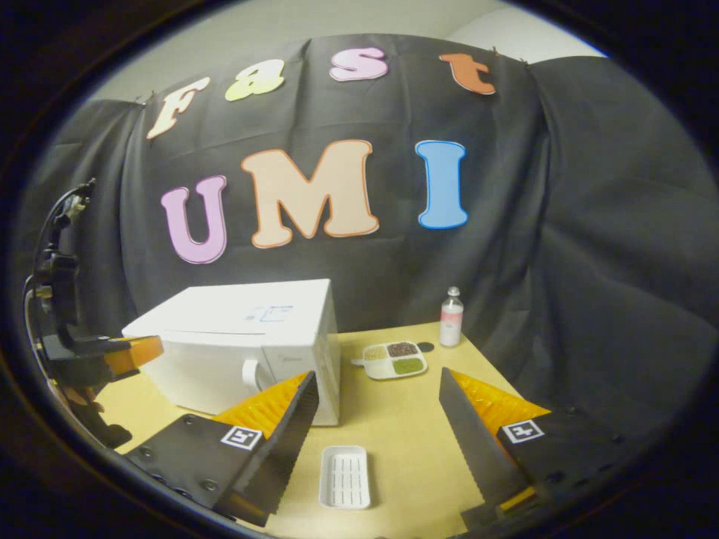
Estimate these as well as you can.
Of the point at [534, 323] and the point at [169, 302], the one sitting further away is the point at [534, 323].
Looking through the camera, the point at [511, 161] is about 568 mm away.
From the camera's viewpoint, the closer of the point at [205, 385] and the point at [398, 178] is the point at [205, 385].
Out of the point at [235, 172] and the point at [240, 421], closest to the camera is the point at [240, 421].
